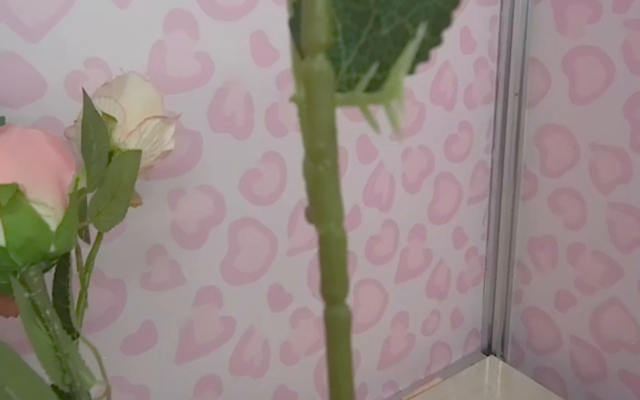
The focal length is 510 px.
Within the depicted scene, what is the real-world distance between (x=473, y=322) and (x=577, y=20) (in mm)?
443

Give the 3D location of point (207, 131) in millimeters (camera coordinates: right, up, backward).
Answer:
(-113, 66, -518)

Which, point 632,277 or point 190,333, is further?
point 632,277

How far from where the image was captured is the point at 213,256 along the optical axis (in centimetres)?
54.9

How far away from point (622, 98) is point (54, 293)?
0.64m

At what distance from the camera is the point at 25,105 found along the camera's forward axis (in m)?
0.43

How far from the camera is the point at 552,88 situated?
26.73 inches

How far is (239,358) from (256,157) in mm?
215

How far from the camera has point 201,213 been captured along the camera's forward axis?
0.53m

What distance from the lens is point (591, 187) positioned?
0.66 meters

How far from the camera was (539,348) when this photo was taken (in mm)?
777

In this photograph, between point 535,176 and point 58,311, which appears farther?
point 535,176

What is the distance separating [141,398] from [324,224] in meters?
0.53

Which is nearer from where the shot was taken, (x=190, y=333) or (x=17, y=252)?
(x=17, y=252)

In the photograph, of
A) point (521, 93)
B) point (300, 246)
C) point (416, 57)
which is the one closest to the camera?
point (416, 57)

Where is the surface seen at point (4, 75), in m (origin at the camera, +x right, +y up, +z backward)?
(-0.256, 0.096, -0.420)

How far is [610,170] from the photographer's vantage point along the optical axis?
2.089 feet

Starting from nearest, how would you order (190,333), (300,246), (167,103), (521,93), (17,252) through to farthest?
(17,252), (167,103), (190,333), (300,246), (521,93)

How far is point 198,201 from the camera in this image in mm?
528

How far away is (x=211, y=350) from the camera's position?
57.0 cm

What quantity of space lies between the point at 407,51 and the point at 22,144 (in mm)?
190

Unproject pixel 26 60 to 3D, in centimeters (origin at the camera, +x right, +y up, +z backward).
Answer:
(-24.2, 10.9, -42.6)

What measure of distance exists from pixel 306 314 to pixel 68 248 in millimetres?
434
